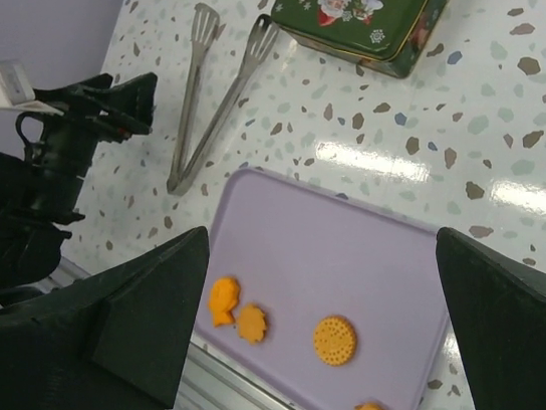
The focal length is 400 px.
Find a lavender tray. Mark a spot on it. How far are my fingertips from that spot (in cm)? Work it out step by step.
Where the fingertips would meet: at (321, 237), depth ~ 14.9 cm
Lavender tray: at (311, 254), depth ~ 44.2 cm
Forward = object depth - fingertip depth = 44.2 - 14.9 = 29.3 cm
Right of the fingertips ~ -1.4 cm
Down from the fingertips ~ 5.4 cm
Straight-line distance = sqrt(forward**2 + right**2 + down**2) = sqrt(29.3**2 + (-1.4)**2 + 5.4**2) = 29.8 cm
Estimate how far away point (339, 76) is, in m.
0.46
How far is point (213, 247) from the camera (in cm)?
51.1
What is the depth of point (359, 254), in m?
0.41
